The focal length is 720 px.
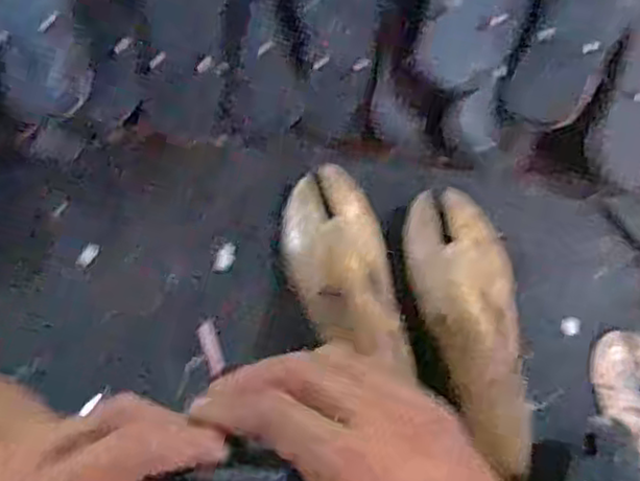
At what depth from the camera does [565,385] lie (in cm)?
60.3

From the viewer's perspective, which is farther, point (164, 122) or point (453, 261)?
point (164, 122)

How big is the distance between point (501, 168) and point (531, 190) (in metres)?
0.03

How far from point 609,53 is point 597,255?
0.18 m

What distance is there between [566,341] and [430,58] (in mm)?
277

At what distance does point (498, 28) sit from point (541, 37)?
1.54 inches

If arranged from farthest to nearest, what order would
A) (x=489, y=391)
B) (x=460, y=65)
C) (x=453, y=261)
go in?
1. (x=460, y=65)
2. (x=453, y=261)
3. (x=489, y=391)

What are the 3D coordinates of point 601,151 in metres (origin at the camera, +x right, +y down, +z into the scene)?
(0.249, -0.079, 0.620)

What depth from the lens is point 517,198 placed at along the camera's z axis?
0.65 metres

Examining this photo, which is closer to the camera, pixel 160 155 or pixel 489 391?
pixel 489 391

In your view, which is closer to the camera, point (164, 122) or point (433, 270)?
point (433, 270)

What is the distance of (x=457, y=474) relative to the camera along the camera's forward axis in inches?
11.26

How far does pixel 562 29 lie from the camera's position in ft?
2.06

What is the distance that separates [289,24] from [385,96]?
0.11 m

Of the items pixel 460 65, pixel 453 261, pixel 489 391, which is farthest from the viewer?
pixel 460 65

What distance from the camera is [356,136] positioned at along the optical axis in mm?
661

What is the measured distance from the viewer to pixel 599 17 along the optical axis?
0.62 meters

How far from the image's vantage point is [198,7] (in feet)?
2.17

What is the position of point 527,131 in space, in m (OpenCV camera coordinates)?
(0.189, -0.099, 0.642)

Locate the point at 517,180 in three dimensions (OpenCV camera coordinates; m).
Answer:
(0.180, -0.055, 0.646)

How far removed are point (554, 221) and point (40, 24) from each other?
1.588ft

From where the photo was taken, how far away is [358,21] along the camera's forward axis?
0.66m

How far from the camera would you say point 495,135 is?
2.128 ft
